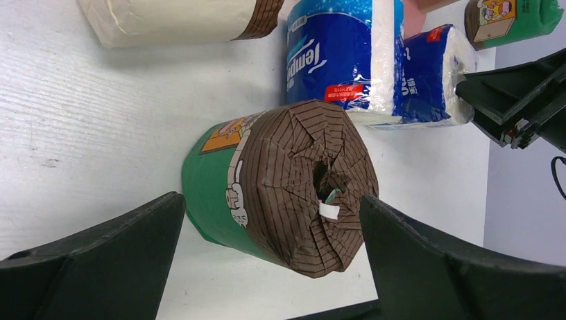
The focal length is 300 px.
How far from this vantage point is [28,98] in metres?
0.19

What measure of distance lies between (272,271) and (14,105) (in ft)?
0.82

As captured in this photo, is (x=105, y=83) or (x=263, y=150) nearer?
(x=263, y=150)

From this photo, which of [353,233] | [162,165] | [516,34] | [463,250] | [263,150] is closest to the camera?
[463,250]

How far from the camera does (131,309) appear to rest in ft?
0.32

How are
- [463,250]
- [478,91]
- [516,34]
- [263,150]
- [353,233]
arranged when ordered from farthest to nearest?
[516,34]
[478,91]
[353,233]
[263,150]
[463,250]

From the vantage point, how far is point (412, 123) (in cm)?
35.4

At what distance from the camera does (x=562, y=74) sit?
0.28 m

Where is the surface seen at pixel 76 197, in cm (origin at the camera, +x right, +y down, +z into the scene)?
(-14.3, 2.6, 20.5)

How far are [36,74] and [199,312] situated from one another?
0.22 meters

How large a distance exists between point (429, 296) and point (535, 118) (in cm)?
30.3

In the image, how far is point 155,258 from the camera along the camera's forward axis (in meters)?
0.12

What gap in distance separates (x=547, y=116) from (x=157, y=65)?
35.5 centimetres

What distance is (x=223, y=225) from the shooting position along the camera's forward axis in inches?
8.03

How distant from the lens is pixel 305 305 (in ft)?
1.11

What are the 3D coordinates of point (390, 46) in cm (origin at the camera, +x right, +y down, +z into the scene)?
(9.3, -9.8, 26.0)

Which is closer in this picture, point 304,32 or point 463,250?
point 463,250

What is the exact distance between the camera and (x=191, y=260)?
0.26 metres

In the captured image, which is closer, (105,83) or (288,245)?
(288,245)

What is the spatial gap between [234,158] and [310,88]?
0.11 meters

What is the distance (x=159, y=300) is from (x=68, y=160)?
0.14 meters

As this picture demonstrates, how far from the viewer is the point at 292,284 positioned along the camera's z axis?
328 millimetres

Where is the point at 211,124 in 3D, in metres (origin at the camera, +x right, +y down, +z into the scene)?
(-0.064, -0.032, 0.268)
